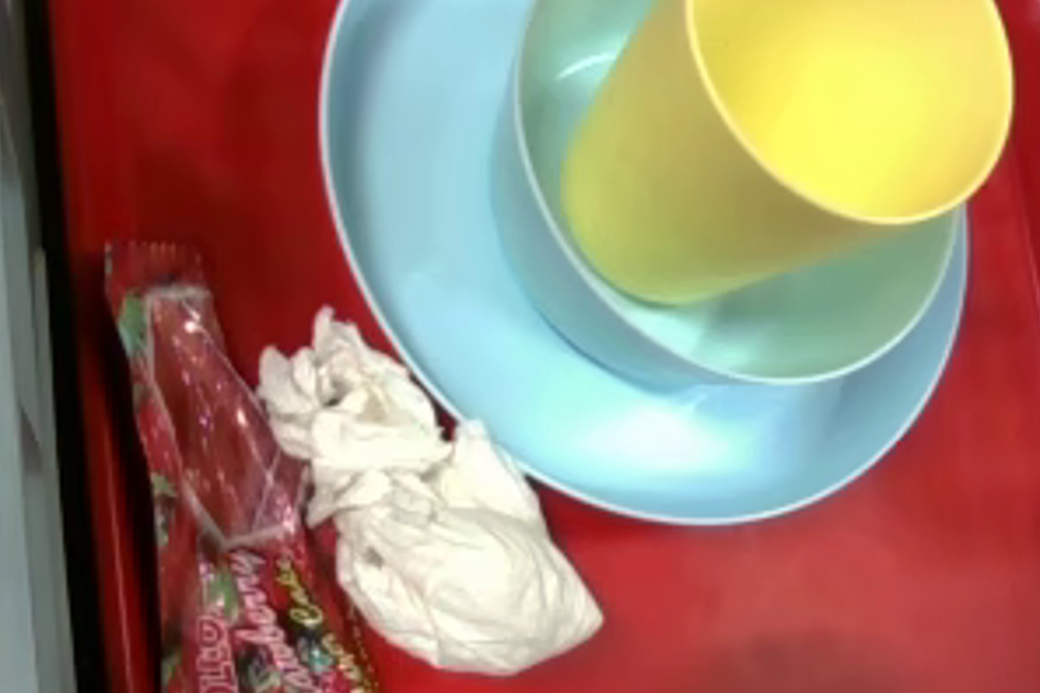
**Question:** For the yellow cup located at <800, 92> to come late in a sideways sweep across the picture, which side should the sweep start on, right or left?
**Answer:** left

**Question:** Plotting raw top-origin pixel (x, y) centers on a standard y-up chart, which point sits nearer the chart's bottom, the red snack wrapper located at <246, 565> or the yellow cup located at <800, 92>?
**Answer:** the yellow cup

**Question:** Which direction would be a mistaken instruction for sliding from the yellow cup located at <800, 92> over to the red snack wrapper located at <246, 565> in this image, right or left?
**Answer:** right

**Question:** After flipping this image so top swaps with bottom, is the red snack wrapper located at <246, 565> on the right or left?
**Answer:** left

